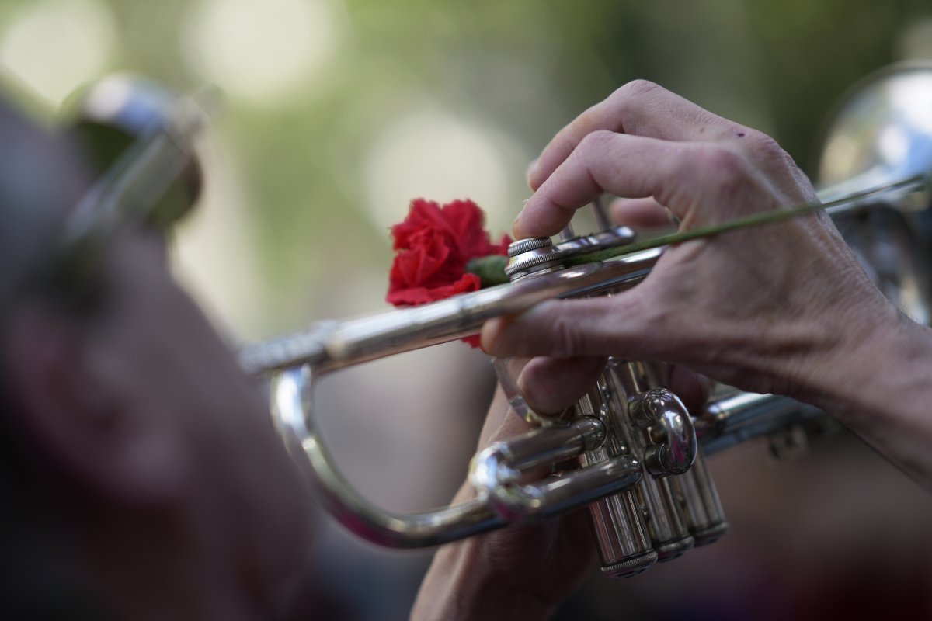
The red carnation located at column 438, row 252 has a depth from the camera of 52 centimeters.
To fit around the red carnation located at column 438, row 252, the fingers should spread 5 centimeters.
